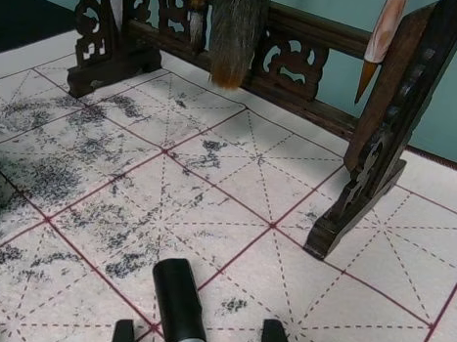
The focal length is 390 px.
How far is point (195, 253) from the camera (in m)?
0.229
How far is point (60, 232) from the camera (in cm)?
23.9
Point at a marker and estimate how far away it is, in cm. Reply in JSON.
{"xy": [175, 287], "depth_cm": 19.2}
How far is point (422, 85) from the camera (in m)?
0.181
